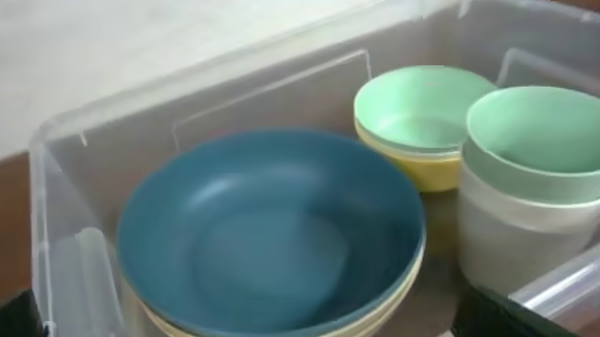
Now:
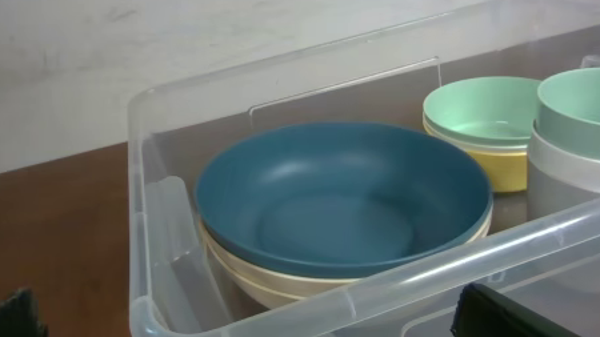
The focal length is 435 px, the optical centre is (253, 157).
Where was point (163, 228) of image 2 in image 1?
[75, 317]
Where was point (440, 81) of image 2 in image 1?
[370, 73]
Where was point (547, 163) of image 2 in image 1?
[475, 193]
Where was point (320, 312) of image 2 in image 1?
out of view
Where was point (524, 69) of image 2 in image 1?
[452, 54]
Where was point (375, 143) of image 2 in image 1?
[306, 150]
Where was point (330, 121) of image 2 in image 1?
[258, 130]
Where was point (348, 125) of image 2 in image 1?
[278, 132]
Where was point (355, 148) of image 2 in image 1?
[286, 156]
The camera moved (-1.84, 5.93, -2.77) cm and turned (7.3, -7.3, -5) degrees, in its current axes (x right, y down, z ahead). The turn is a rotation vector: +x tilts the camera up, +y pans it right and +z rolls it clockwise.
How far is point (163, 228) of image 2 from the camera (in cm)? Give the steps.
Match in image 1: (75, 317)
Lens distortion: small
Corrected for the turn = (75, 317) rotated by (-7.3, 7.3, 5) degrees = (114, 360)
Parallax in y = 360 - 228 = 132 px
Pixels from centre = 360 - 157 = 203 px
Depth = (focal length * move down - pixels from centre * move ahead) / parallax = (435 * 5.93 - 203 * (-2.77)) / 132 = (2579.55 - (-562.31)) / 132 = 3141.86 / 132 = 23.8 cm
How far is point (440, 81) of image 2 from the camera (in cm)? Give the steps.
Match in image 1: (370, 73)
Lens distortion: small
Corrected for the turn = (370, 73) rotated by (-7.3, 7.3, 5) degrees = (434, 140)
Parallax in y = 140 - 81 = 59 px
Pixels from centre = 140 - 157 = -17 px
Depth = (focal length * move down - pixels from centre * move ahead) / parallax = (435 * 5.93 - (-17) * (-2.77)) / 59 = (2579.55 - 47.09) / 59 = 2532.46 / 59 = 42.9 cm
